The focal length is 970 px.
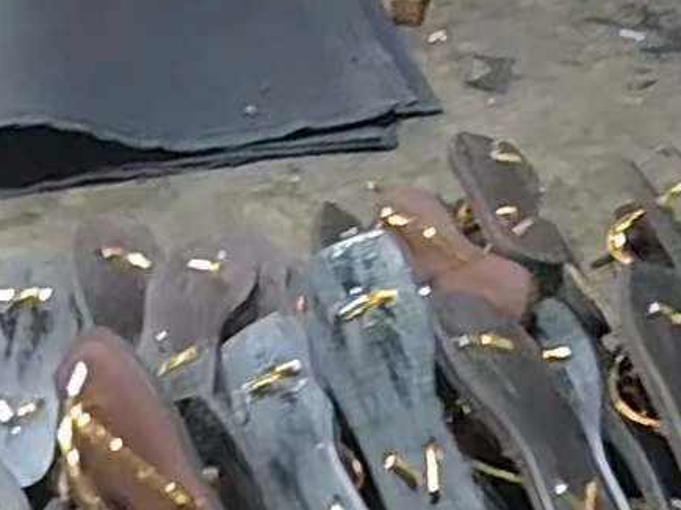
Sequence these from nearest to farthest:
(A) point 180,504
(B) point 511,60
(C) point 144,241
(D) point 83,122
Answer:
1. (A) point 180,504
2. (C) point 144,241
3. (D) point 83,122
4. (B) point 511,60

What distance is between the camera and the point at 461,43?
1.258 m

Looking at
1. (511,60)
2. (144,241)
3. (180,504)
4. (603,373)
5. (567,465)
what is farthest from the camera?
(511,60)

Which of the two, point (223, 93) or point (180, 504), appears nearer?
point (180, 504)

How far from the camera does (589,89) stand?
1.156 m

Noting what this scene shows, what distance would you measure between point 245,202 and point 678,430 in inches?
21.21

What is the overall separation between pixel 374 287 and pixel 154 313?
7.48 inches

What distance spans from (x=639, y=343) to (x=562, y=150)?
0.440 metres

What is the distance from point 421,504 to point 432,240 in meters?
0.269

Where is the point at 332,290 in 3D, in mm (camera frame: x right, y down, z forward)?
(-6, 25, 700)

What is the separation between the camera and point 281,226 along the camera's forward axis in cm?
102.8

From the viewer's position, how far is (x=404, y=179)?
108.0 cm

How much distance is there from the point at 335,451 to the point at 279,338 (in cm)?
10.8

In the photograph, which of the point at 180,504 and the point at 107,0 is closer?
the point at 180,504

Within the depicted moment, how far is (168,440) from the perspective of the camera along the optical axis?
60.4 cm

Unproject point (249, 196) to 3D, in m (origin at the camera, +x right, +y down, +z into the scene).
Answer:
(-0.099, -0.064, 1.054)

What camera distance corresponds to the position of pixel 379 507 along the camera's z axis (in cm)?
66.2

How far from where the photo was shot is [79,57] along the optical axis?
3.843 feet

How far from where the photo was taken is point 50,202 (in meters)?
1.037

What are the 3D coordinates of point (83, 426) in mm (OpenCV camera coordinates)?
(-164, 110, 607)

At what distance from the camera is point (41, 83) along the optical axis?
3.679 feet

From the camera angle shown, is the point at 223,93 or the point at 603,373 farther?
the point at 223,93

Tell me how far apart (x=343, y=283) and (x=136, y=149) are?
46.8cm
